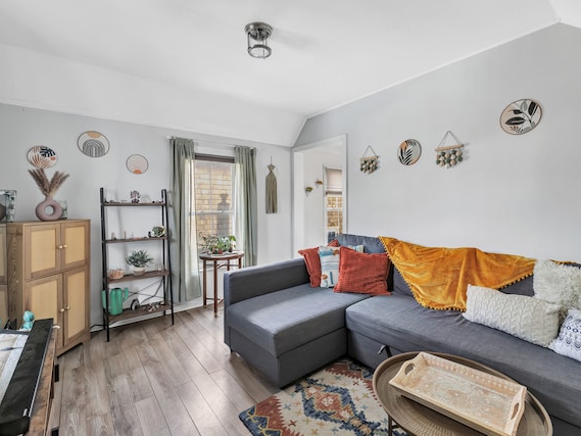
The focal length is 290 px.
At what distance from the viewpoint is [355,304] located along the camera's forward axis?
234 cm

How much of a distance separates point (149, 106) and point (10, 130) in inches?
45.1

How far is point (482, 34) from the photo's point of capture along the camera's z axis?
6.79 ft

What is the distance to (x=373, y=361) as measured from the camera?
83.8 inches

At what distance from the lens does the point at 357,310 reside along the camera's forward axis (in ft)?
7.33

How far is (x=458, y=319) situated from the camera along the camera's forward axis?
1961 mm

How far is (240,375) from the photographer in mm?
2197

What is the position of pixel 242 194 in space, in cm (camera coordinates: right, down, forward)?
(-64, -32, 393)

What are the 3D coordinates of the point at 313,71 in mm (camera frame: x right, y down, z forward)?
(227, -1380, 2713)

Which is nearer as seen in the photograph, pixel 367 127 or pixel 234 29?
pixel 234 29

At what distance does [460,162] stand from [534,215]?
27.9 inches

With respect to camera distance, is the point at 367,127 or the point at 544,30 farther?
the point at 367,127

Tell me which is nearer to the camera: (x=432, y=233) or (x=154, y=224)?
(x=432, y=233)

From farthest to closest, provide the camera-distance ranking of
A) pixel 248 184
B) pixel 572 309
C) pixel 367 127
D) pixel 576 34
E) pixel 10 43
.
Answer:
pixel 248 184, pixel 367 127, pixel 10 43, pixel 576 34, pixel 572 309

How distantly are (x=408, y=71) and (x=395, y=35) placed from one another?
688mm

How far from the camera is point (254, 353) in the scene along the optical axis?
2179 millimetres

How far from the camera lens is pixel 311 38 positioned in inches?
84.9

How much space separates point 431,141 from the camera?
268 centimetres

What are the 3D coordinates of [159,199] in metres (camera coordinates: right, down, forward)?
(-1.49, -0.21, 3.39)

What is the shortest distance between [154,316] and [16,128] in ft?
7.25

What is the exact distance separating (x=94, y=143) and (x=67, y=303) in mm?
1546

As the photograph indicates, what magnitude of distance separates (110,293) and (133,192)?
106 cm

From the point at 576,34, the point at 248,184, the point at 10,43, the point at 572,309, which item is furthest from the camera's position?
the point at 248,184
